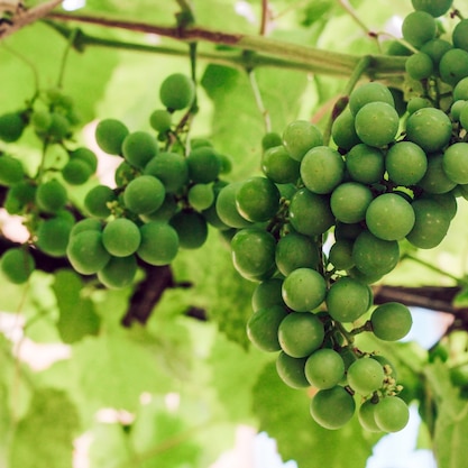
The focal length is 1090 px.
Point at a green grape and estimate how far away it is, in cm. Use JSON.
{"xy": [254, 253], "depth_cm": 31.1}
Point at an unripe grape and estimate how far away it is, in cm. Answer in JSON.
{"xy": [158, 244], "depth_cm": 35.5}
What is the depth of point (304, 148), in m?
0.308
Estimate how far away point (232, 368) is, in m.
0.484
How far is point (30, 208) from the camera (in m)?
0.399
